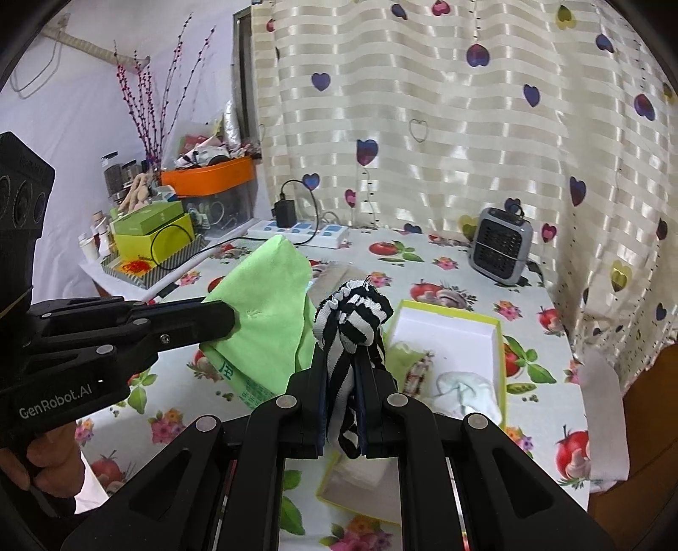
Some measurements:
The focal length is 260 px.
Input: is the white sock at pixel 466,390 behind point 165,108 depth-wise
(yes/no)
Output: No
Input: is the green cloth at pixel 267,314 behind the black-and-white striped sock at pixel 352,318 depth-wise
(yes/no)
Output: Yes
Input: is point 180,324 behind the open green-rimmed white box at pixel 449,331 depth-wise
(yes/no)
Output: No
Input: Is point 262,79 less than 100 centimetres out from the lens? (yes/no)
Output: Yes
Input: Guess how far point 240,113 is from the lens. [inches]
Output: Looking through the camera, point 240,113 is about 25.1 inches away.
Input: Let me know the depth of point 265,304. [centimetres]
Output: Looking through the camera, point 265,304 is about 14.1 centimetres away.
